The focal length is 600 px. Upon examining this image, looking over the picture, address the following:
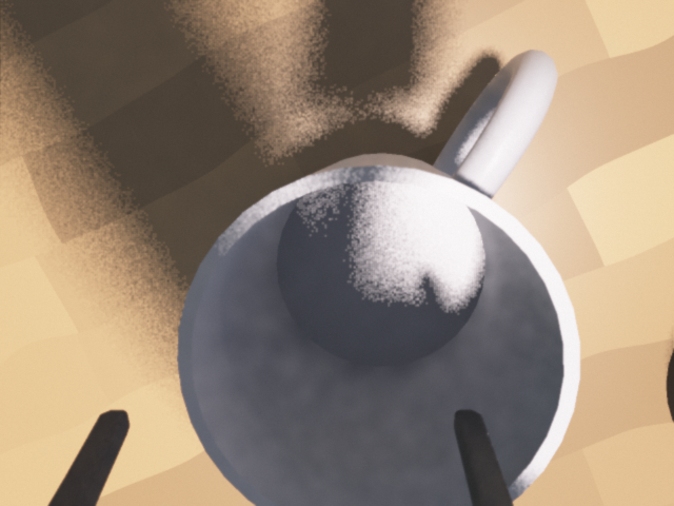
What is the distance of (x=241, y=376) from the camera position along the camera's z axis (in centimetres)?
15.5

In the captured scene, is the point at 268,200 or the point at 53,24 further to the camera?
the point at 53,24

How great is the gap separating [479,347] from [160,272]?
0.396 feet

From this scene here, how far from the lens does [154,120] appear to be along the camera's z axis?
21.8 cm

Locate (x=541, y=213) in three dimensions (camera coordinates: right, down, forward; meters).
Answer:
(0.072, -0.014, 0.213)

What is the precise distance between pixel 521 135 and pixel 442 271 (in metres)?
0.097

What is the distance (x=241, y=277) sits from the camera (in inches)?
6.39

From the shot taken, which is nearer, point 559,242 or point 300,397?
point 300,397

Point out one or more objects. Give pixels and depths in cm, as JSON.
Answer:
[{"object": "mug", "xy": [385, 323], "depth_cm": 22.1}]

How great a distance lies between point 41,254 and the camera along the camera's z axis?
231 mm

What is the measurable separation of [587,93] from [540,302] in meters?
0.106

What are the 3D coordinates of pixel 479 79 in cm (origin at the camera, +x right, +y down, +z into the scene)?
(4.9, -5.9, 20.6)

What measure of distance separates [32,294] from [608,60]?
0.745ft

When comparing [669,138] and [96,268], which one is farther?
[96,268]

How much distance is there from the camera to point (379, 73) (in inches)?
8.22

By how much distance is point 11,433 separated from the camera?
247 millimetres

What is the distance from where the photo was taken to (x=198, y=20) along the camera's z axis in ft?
0.691

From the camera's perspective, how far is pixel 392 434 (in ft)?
0.562
